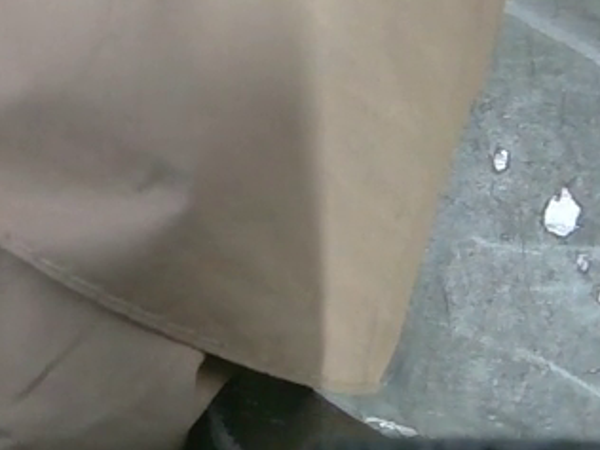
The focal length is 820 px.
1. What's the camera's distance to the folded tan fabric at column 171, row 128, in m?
0.076 metres
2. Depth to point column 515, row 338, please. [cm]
17.0 centimetres
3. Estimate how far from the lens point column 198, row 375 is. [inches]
3.3 inches
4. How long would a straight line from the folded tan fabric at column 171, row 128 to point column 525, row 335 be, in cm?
11.2 centimetres
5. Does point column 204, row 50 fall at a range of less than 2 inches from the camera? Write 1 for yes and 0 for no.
0
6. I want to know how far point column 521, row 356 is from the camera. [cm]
17.1 centimetres
